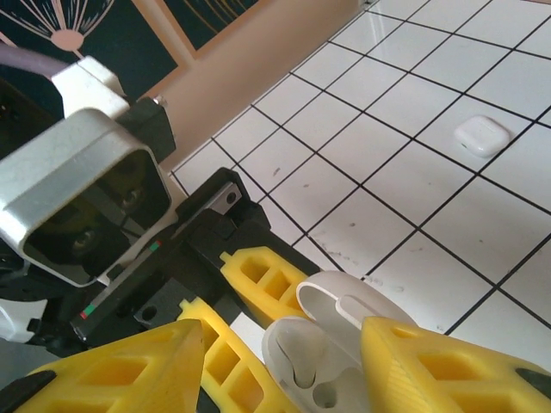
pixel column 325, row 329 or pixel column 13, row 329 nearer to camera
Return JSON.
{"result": "pixel column 325, row 329"}
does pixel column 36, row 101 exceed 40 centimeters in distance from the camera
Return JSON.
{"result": true}
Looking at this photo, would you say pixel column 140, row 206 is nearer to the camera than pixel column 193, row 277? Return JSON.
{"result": true}
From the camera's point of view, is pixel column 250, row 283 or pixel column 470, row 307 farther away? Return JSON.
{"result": "pixel column 470, row 307"}
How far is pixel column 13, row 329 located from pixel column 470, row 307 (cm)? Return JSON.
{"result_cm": 45.5}
